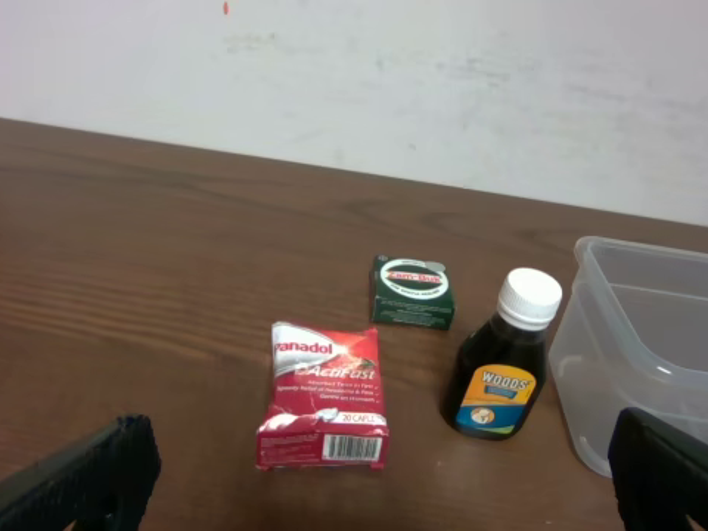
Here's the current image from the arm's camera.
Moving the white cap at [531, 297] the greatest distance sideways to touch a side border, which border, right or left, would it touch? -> left
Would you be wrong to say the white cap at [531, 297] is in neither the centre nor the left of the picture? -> no
